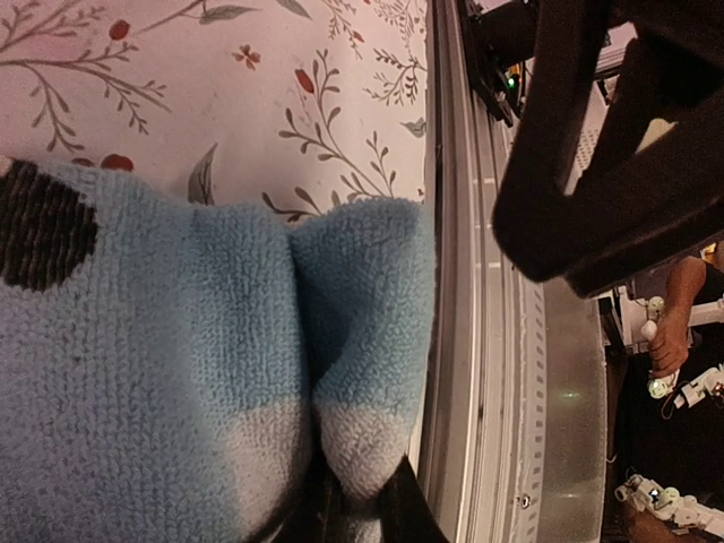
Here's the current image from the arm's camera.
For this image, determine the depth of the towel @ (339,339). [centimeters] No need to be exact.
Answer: It's roughly 8 cm from the lens.
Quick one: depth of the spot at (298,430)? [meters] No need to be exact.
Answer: Around 0.07 m.
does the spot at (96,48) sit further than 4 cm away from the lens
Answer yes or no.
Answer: yes
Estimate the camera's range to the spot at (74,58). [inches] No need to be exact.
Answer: Approximately 3 in.
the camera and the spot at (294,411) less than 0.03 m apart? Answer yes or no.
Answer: no
